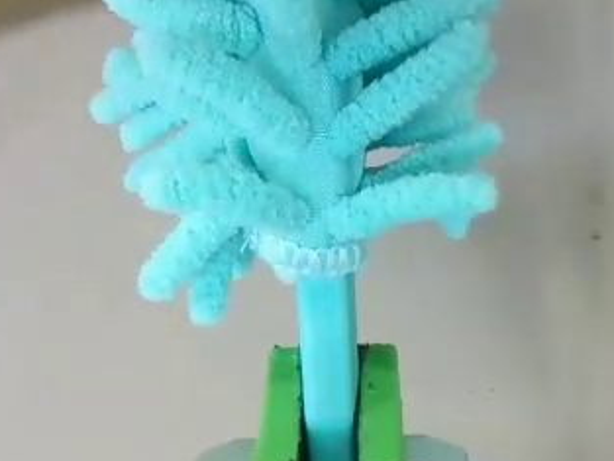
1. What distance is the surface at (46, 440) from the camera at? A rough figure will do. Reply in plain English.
The camera sees the surface at (46, 440) at a depth of 499 millimetres.
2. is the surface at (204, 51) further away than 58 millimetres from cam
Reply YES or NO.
YES.
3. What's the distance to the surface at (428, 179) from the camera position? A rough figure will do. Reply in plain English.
The estimated depth of the surface at (428, 179) from the camera is 105 millimetres.
